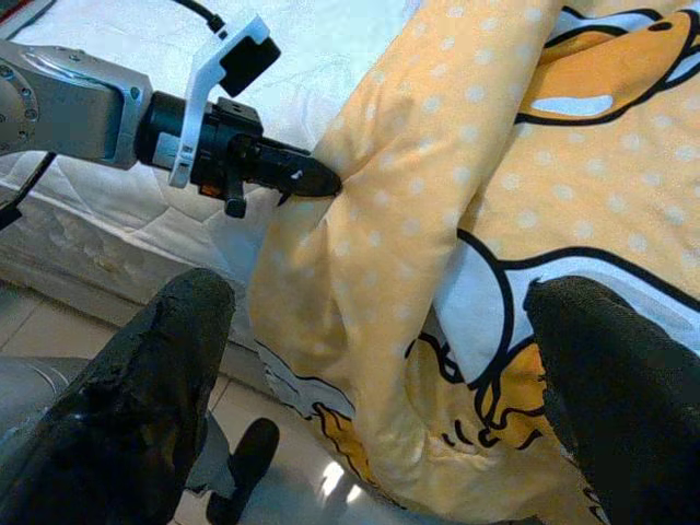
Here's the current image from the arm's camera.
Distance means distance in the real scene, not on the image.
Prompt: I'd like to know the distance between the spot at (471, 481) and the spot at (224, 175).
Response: 306mm

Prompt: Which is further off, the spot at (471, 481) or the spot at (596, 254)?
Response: the spot at (471, 481)

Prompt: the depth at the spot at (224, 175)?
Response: 281mm

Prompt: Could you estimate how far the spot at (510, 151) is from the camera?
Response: 283mm

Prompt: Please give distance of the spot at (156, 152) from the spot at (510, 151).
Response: 219mm

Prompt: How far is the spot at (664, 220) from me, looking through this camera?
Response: 250mm

